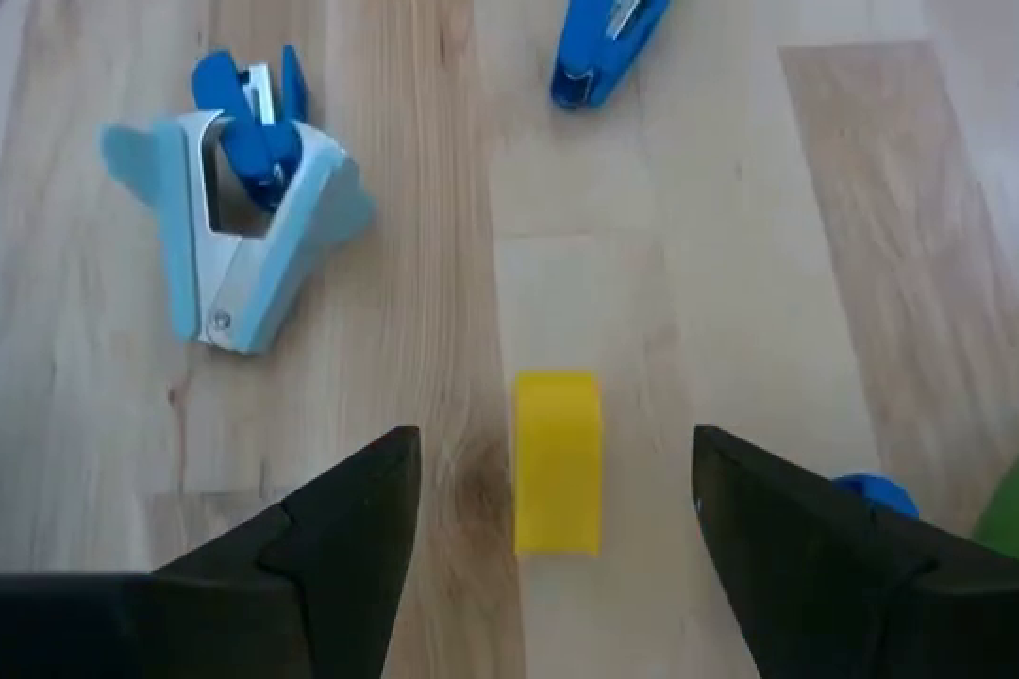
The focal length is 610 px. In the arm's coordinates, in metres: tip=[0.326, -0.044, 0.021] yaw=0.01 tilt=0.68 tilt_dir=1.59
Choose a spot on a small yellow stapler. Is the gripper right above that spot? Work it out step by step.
Small yellow stapler: at (557, 463)
Going straight down, the gripper lands at: (556, 462)
Gap right in the picture: about 0.000 m
Gap up in the picture: about 0.000 m
Picture right, in the arm's axes = (cos(yaw), sin(yaw)) = (cos(0.01), sin(0.01)) = (1.000, 0.010)
Picture up, in the arm's axes = (-sin(yaw), cos(yaw)) = (-0.010, 1.000)
Move = gap right * picture right + gap up * picture up = 0.000 * (1.000, 0.010) + 0.000 * (-0.010, 1.000) = (0.000, 0.000) m
Target = tip + move = (0.326, -0.044) + (0.000, 0.000) = (0.326, -0.044) m
Length of the move = sqrt(0.000^2 + 0.000^2) = 0.000 m
Lined up (within 0.02 m)? 0.000 < 0.02, so yes
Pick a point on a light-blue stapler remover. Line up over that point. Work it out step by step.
Light-blue stapler remover: at (246, 210)
Going straight down, the gripper lands at: (556, 462)
Gap right in the picture: about -0.077 m
Gap up in the picture: about 0.067 m
Picture right, in the arm's axes = (cos(yaw), sin(yaw)) = (cos(0.01), sin(0.01)) = (1.000, 0.010)
Picture up, in the arm's axes = (-sin(yaw), cos(yaw)) = (-0.010, 1.000)
Move = gap right * picture right + gap up * picture up = -0.077 * (1.000, 0.010) + 0.067 * (-0.010, 1.000) = (-0.078, 0.066) m
Target = tip + move = (0.326, -0.044) + (-0.078, 0.066) = (0.248, 0.022) m
Length of the move = sqrt((-0.078)^2 + 0.066^2) = 0.102 m
Lined up before moving (within 0.02 m)? 0.102 >= 0.02, so no
